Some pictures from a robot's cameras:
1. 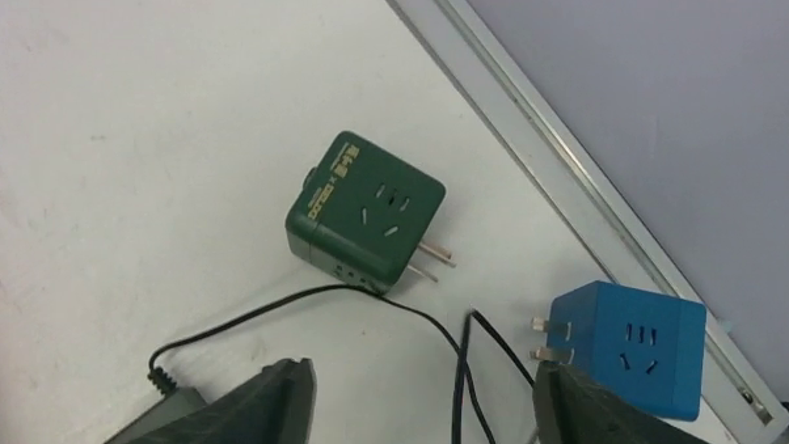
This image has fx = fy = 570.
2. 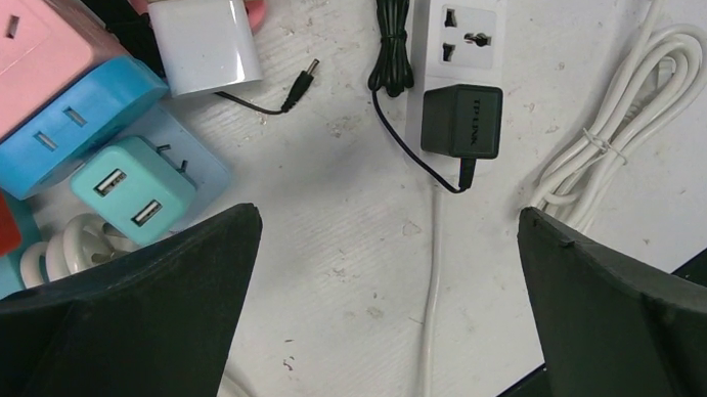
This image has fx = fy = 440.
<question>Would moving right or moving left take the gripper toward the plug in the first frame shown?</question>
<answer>right</answer>
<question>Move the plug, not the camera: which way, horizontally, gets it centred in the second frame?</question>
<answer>right</answer>
